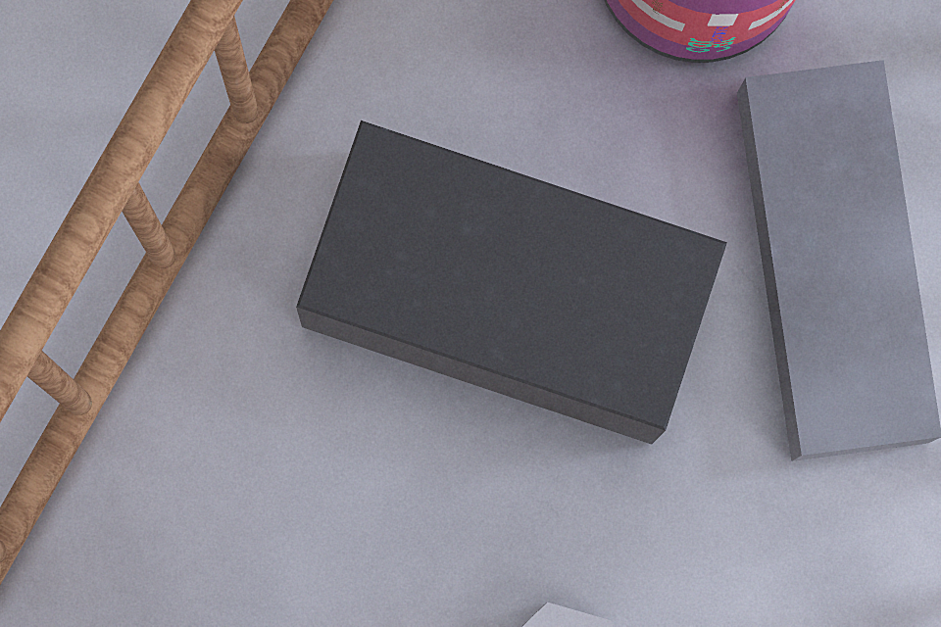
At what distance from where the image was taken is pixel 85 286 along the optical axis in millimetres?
825

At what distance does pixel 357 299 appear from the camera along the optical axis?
0.780m

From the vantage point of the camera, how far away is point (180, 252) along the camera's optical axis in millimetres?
816

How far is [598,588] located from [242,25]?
0.635 feet

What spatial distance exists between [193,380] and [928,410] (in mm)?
210

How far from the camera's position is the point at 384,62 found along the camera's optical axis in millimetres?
836

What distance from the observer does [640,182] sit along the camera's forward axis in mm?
833

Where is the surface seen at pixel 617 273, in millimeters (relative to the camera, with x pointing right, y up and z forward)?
(40, 11, 782)

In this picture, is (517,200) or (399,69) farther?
(399,69)

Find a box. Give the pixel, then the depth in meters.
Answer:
[510, 283], 0.781 meters

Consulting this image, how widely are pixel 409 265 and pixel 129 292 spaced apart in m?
0.087

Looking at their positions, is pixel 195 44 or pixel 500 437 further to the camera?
pixel 500 437

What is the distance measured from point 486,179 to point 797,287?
3.77 inches

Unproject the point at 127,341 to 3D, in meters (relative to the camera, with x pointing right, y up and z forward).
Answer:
(-0.097, -0.008, 0.812)

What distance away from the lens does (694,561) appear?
81.9cm

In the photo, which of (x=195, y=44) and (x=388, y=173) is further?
(x=388, y=173)

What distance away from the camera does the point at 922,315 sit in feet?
2.651

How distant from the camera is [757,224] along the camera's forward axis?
830mm
